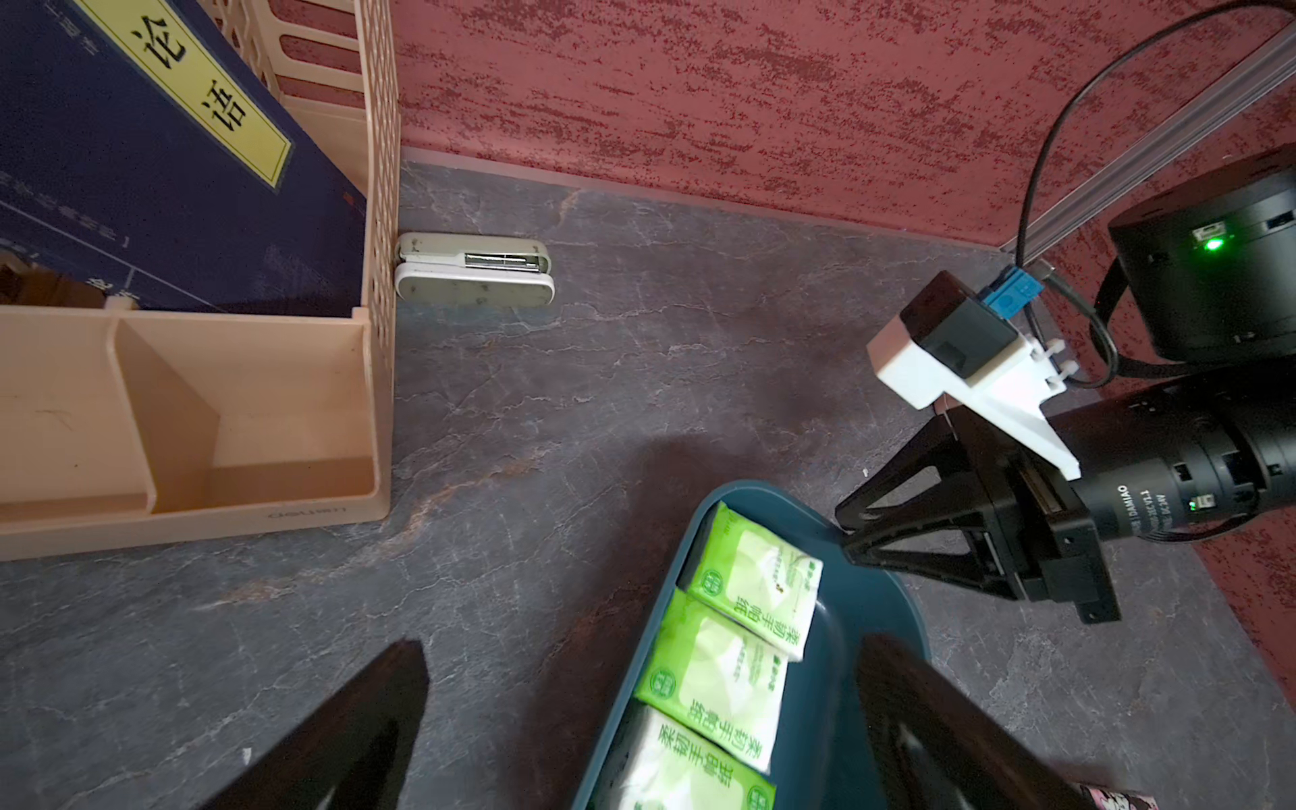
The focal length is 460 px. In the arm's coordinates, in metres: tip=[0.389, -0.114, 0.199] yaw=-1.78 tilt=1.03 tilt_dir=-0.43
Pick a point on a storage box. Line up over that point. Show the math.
Storage box: at (840, 630)
Going straight down, the gripper lands at: (525, 672)
Gap right in the image ≈ 0.206 m
Gap up in the image ≈ 0.023 m
Image right, in the arm's axes = (cos(yaw), sin(yaw)) = (cos(-1.78), sin(-1.78)) = (-0.208, -0.978)
Image up, in the arm's axes = (-sin(yaw), cos(yaw)) = (0.978, -0.208)
Move = gap right * image right + gap up * image up = 0.206 * (-0.208, -0.978) + 0.023 * (0.978, -0.208) = (-0.020, -0.206) m
New position = tip + move = (0.389, -0.114) + (-0.020, -0.206) = (0.369, -0.320) m
Length of the move = sqrt((-0.020)^2 + (-0.206)^2) = 0.207 m
Lined up already (within 0.02 m)? 0.207 >= 0.02, so no
